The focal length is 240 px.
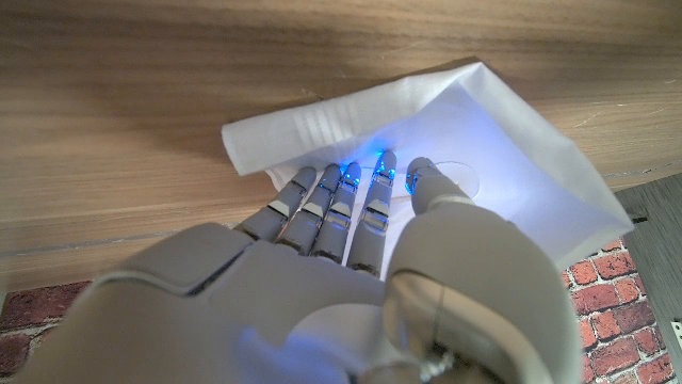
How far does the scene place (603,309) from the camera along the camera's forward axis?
704 mm

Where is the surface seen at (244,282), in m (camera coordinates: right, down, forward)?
(-0.026, 0.020, 0.061)

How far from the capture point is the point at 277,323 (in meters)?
0.06

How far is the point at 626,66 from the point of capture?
0.13 meters

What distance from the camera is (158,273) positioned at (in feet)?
0.19

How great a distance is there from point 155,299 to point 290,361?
0.108 feet

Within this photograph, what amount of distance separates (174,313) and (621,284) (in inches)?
45.38

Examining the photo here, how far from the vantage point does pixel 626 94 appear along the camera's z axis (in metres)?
0.15

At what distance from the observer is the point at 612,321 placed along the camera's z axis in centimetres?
69.2

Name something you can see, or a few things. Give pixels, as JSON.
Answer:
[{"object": "white cloth", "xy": [448, 149]}]

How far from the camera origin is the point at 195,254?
64 mm

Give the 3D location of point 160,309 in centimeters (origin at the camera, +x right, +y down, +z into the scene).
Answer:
(-4.1, 2.2, 5.2)

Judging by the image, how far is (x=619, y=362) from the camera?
2.137 feet
